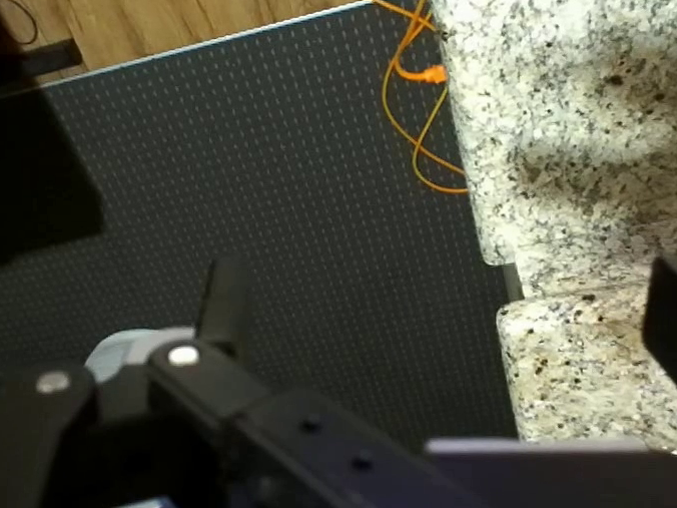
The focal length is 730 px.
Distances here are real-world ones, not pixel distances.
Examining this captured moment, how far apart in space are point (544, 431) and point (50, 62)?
4.446 feet

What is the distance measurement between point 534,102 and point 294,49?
97.6 cm

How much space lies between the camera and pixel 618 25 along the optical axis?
0.587 meters

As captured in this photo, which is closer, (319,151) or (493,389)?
(319,151)

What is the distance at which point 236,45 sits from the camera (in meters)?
1.526

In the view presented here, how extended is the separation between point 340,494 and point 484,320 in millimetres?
1895

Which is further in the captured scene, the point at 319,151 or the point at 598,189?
the point at 319,151

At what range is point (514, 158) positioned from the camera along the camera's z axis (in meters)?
0.663

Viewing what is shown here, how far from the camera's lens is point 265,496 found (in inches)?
3.85

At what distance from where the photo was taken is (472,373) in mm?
2059

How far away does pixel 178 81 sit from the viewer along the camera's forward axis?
158.0 centimetres

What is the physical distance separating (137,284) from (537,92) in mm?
1500

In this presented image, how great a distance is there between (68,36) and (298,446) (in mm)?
1664

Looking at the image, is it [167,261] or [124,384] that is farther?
[167,261]

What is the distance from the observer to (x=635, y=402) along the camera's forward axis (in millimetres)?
680

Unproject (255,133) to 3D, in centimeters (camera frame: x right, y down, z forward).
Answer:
(-18.7, -27.2, 164.0)

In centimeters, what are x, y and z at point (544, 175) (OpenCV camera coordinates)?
(18.7, -7.2, 67.3)

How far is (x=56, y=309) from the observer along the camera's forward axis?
6.578 feet

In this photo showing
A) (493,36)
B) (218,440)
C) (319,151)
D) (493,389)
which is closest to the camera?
(218,440)

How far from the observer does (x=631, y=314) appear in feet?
2.025

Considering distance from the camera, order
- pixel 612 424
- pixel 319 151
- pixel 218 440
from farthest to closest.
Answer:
pixel 319 151 > pixel 612 424 > pixel 218 440

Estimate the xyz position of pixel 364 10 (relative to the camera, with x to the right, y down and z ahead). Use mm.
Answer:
(51, -494, 1465)

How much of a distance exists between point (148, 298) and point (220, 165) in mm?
478
